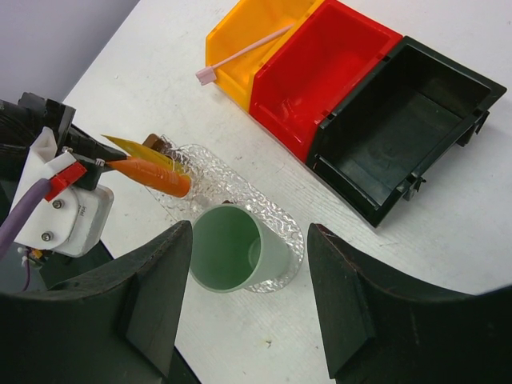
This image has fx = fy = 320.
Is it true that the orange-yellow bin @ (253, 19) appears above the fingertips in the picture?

Yes

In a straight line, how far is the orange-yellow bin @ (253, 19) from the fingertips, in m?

0.447 m

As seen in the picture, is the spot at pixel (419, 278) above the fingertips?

No

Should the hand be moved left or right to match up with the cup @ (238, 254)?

Left

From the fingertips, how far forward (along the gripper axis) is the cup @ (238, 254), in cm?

12.1 cm

